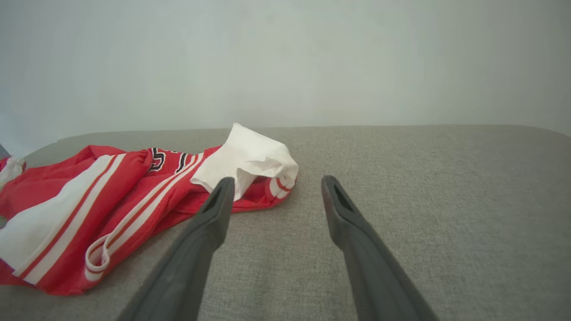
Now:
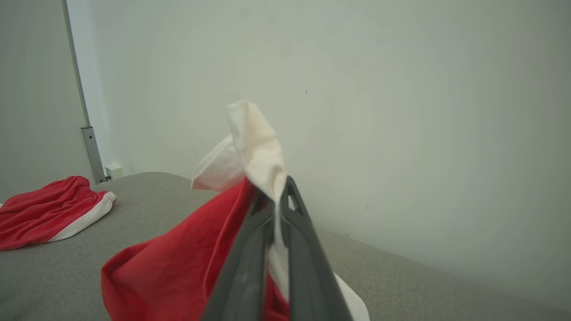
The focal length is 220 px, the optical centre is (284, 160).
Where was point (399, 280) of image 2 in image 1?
[326, 135]
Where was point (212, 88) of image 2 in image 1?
[94, 22]
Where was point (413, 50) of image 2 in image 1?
out of view
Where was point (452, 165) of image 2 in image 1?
[357, 28]
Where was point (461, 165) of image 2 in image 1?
[365, 25]
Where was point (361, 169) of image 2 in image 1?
[280, 62]
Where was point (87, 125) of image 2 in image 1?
out of view
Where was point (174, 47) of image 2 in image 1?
out of view
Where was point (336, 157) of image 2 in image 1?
[254, 57]
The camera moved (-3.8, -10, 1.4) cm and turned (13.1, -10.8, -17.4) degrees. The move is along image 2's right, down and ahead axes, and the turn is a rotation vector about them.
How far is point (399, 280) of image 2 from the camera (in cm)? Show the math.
Match in image 1: (326, 135)
Lens distortion: small
With the camera's turn undone = (326, 135) rotated by (-13.1, 10.8, 17.4) degrees = (369, 206)
Parallax in y = 206 - 280 = -74 px
Pixels from centre = 206 - 160 = 46 px
Depth = (focal length * move down - pixels from centre * move ahead) / parallax = (220 * (-10) - 46 * 1.4) / (-74) = (-2200 - 64.4) / (-74) = -2264.4 / (-74) = 30.6 cm
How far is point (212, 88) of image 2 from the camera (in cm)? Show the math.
Match in image 1: (94, 22)
Lens distortion: too large to triangulate
Depth by eye ≈ 61.8 cm
